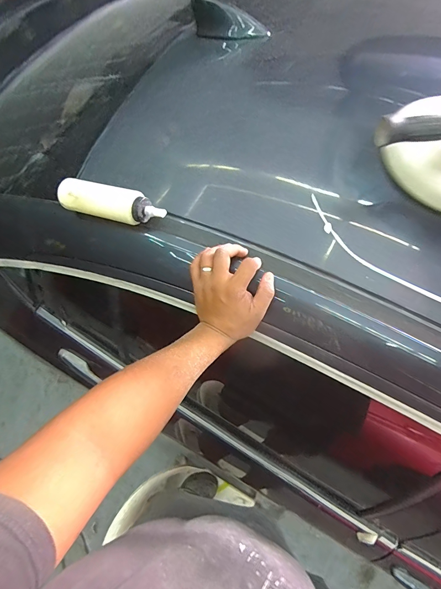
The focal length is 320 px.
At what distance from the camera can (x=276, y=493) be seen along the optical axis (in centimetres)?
162.5

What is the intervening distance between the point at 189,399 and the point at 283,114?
0.647 m

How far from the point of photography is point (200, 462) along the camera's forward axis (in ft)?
5.555

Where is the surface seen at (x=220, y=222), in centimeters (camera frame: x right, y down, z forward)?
(0.0, -11.8, 52.8)

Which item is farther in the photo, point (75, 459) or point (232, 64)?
point (232, 64)

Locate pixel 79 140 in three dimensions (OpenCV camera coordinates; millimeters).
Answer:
(-297, -323, 675)

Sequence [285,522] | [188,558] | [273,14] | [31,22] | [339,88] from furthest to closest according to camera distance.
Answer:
1. [31,22]
2. [285,522]
3. [273,14]
4. [339,88]
5. [188,558]

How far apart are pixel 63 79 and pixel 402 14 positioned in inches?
33.01

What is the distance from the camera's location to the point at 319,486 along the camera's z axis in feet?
2.517

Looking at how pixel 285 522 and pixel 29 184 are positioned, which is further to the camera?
pixel 285 522

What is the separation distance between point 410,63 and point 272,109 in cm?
27.7

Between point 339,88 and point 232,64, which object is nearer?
point 339,88

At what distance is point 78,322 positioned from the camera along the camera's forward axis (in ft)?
2.862

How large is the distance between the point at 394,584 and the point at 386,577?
41 millimetres

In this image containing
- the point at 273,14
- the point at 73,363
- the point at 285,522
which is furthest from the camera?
the point at 285,522

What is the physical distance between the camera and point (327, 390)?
0.862 m

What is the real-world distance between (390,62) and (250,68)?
266mm

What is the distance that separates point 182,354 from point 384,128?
39.8 cm

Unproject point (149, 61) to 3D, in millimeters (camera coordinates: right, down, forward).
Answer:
(-169, -552, 763)

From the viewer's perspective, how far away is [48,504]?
259mm

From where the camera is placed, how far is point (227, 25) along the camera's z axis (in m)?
0.717

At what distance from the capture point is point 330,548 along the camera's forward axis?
1.561 meters

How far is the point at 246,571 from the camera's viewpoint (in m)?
0.331
